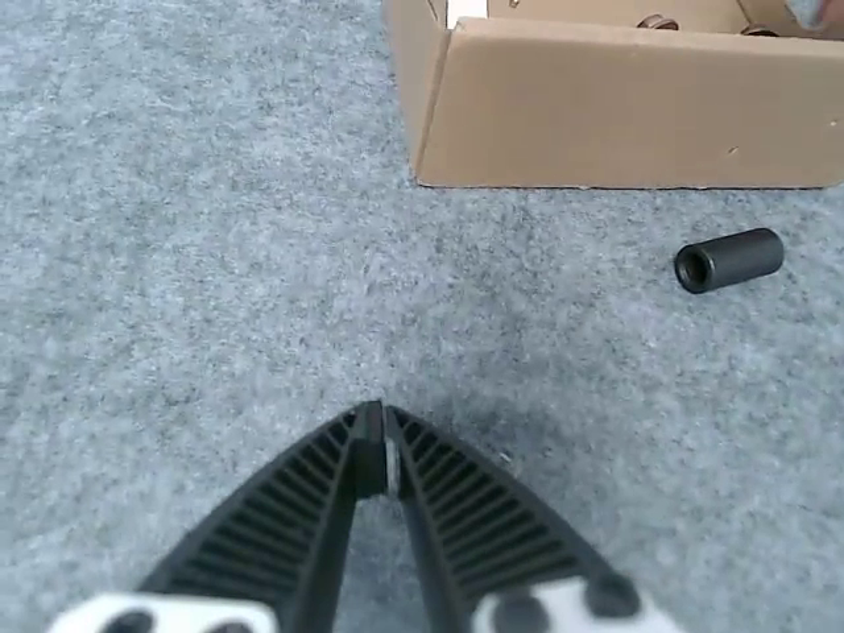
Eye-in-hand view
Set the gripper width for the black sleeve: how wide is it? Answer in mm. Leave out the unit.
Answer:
17
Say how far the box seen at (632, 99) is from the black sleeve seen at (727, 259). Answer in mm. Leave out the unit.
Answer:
66
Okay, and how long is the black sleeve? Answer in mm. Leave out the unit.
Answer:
40
